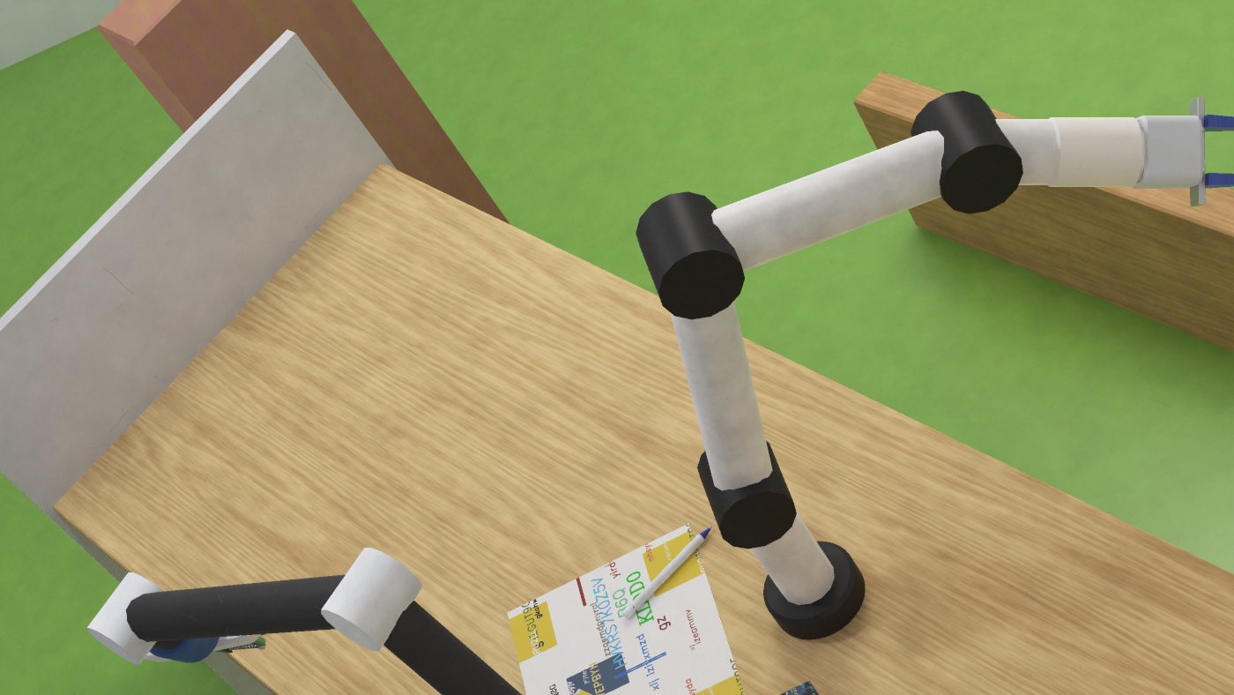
The pen seen at (665, 573) and the spot at pixel (293, 179) sit about 0.87 m from each other.
A string stretched from the spot at pixel (147, 201) to the spot at pixel (248, 2) would measure 0.41 m.
The camera sees the pen seen at (665, 573) at a depth of 2.22 m.
The distance from the camera to the spot at pixel (935, 477) comes out to 2.16 m.
The spot at pixel (928, 236) is more remote from the camera than the spot at pixel (293, 179) by 0.92 m.
Looking at the spot at pixel (147, 201) and the spot at pixel (837, 625), the camera sits closer to the spot at pixel (837, 625).
